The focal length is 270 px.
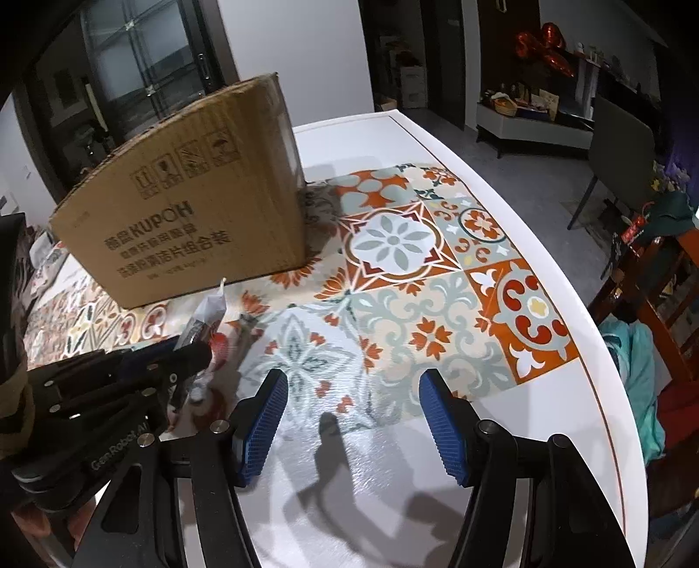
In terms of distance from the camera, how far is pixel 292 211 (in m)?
0.193

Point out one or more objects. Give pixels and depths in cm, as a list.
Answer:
- box (192, 205): 15.3 cm
- white table (561, 415): 12.4 cm
- snack bar (203, 320): 15.5 cm
- tablecloth (393, 271): 21.0 cm

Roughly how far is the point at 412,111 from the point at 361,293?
3.391 meters

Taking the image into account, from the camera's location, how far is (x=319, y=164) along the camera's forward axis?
347 millimetres

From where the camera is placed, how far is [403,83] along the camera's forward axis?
2406mm

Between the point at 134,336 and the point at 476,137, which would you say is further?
the point at 476,137

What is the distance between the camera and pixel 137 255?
0.175 metres

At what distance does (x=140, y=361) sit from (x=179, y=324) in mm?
109

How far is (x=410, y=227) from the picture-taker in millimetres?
238

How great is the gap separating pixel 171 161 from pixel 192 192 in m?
0.028

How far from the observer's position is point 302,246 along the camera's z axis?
0.213 m

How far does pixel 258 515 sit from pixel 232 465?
0.100 meters

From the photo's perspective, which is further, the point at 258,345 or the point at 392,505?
the point at 258,345

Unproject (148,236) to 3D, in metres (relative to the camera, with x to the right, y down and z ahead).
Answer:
(-0.163, -0.051, 0.163)

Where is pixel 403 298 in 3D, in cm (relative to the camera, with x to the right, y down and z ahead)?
(3.6, -0.2, 19.4)

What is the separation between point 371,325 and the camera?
0.184 metres

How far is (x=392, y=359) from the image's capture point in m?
0.168

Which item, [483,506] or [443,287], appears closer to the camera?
[483,506]
